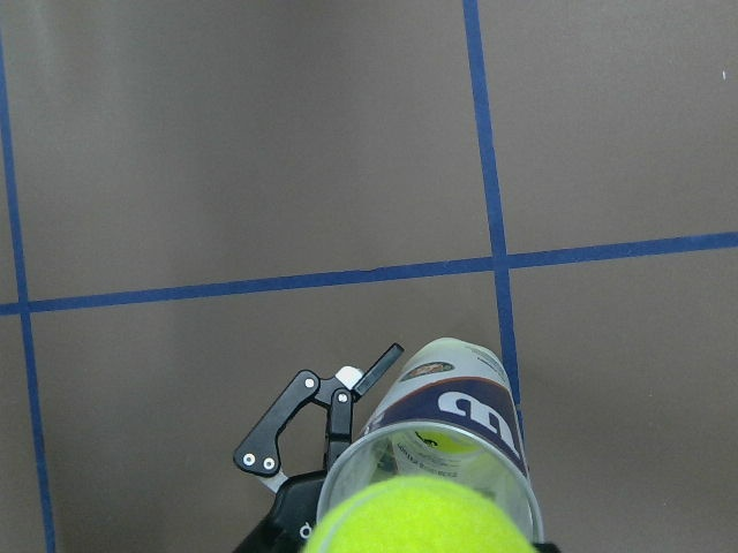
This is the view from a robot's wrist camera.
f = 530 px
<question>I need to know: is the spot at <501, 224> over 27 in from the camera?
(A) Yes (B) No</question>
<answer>B</answer>
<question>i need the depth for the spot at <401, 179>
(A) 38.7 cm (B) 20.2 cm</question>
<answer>A</answer>
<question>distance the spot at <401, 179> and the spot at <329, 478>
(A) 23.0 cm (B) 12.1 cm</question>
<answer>A</answer>
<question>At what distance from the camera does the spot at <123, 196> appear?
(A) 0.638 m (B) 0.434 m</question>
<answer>B</answer>
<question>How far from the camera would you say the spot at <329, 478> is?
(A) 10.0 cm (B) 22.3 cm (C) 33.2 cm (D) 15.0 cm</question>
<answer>B</answer>
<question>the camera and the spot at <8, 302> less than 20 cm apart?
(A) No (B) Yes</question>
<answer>A</answer>
